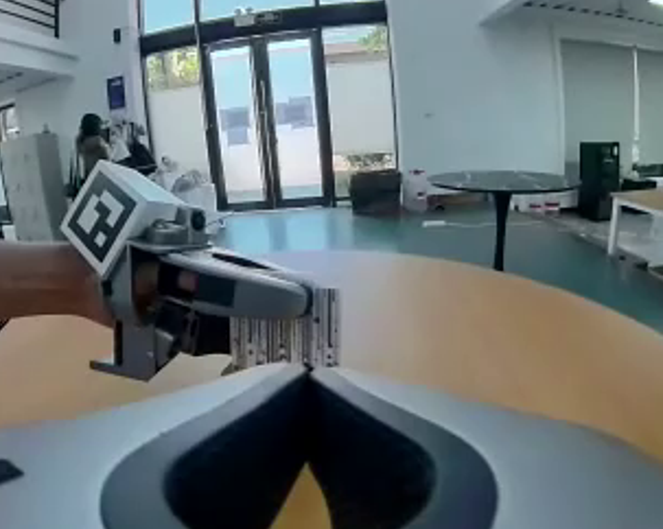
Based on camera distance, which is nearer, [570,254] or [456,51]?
[570,254]

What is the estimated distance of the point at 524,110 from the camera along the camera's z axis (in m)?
3.451

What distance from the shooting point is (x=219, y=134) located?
12.475ft

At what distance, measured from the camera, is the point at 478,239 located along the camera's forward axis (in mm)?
2739

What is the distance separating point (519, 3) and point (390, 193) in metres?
2.453

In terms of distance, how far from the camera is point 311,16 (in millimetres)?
3238

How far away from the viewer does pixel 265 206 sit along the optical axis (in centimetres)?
413.2

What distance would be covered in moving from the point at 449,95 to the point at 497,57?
2.578 ft

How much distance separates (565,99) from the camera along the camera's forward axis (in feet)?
11.272

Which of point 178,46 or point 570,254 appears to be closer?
point 570,254

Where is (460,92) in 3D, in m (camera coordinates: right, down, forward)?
(1.544, -1.969, 3.399)

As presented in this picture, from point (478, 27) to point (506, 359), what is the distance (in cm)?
426.0

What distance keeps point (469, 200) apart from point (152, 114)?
4.222m

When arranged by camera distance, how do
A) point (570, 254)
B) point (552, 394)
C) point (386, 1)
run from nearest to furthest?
point (552, 394)
point (570, 254)
point (386, 1)

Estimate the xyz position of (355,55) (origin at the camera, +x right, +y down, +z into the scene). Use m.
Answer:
(0.313, -2.490, 3.456)

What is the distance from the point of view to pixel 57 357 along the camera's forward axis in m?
0.338

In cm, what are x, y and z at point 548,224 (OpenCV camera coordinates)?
(223.5, -35.9, 306.2)

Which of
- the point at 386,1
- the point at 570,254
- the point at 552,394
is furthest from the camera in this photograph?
the point at 386,1

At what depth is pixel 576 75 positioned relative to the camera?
10.877ft

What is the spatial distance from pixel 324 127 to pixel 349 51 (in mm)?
994

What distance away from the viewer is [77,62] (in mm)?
3146

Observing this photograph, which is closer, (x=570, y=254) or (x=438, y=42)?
(x=570, y=254)

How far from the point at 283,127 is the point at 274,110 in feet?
0.803
